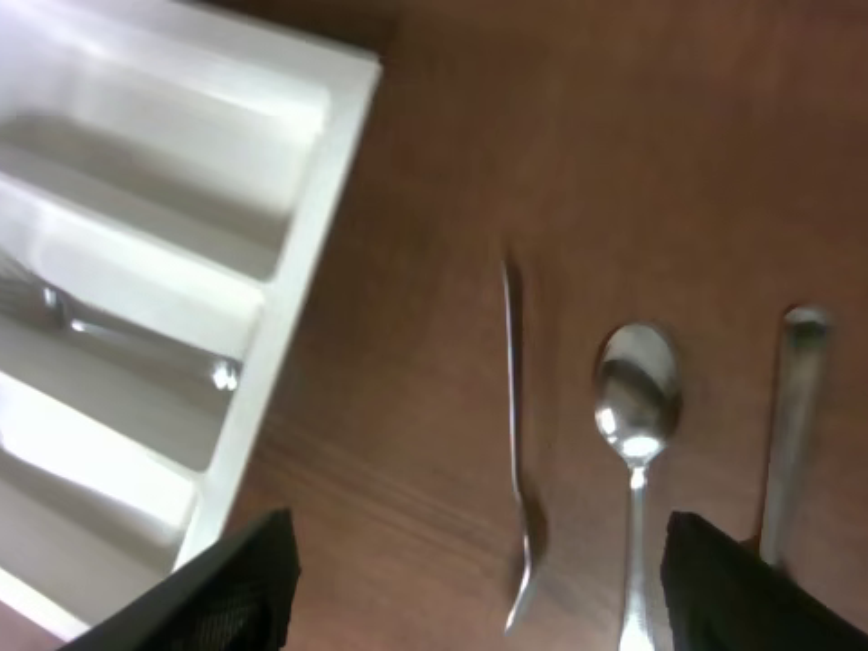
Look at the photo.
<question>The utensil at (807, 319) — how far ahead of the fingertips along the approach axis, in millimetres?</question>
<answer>Roughly 186 millimetres.</answer>
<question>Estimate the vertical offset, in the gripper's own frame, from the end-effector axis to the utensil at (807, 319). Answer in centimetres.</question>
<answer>Down 4.4 centimetres.</answer>
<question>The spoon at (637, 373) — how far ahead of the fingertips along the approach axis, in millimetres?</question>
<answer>Roughly 189 millimetres.</answer>
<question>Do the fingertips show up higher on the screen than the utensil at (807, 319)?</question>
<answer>No.</answer>
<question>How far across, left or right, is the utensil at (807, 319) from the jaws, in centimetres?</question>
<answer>Right 15.9 centimetres.</answer>
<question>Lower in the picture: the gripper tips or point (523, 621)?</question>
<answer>Point (523, 621).</answer>
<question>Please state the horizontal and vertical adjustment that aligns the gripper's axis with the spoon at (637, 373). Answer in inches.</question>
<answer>Right 3.2 inches and down 3.0 inches.</answer>
